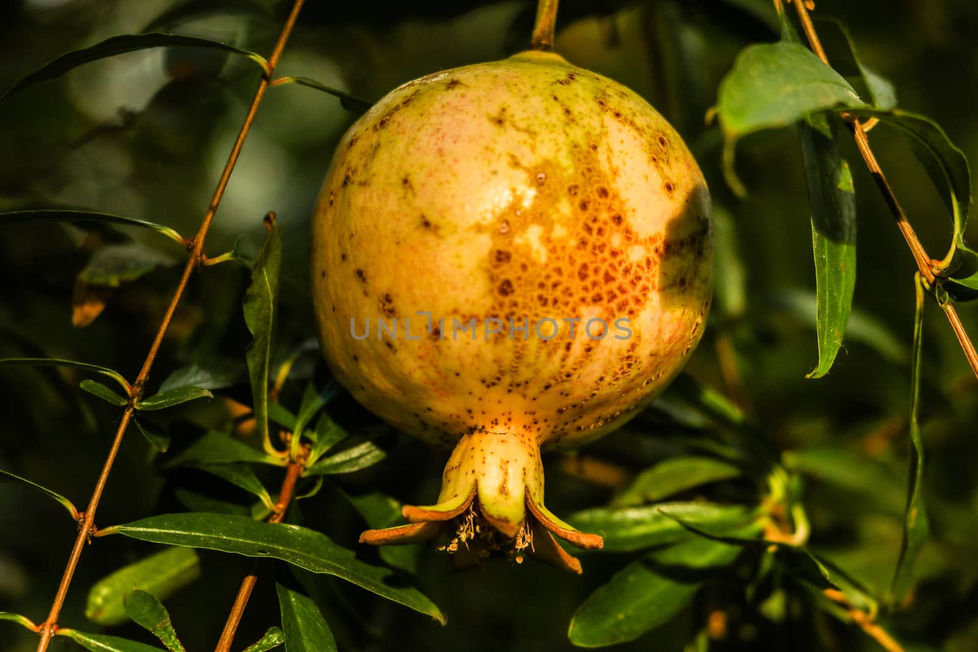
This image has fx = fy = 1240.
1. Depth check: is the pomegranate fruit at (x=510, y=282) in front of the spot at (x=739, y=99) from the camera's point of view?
No.
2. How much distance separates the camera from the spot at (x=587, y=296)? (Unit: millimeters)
234 millimeters.
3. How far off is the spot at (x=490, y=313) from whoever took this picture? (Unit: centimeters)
23 centimeters.
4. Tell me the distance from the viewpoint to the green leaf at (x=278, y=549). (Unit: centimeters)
24 centimeters.
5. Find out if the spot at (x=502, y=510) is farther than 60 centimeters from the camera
No.
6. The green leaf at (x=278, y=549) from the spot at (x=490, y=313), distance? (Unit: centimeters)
6 centimeters.
